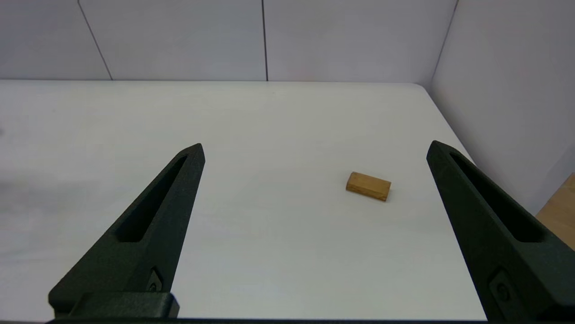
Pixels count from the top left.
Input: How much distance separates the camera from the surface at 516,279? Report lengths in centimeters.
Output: 7.4 cm.
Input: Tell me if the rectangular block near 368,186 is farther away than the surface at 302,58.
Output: No.
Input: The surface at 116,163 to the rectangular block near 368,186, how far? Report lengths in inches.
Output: 16.3 in.
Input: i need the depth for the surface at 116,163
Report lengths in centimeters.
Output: 48.9 cm.
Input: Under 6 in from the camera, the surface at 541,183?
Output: No.
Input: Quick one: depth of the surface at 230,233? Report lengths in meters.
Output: 0.371 m.
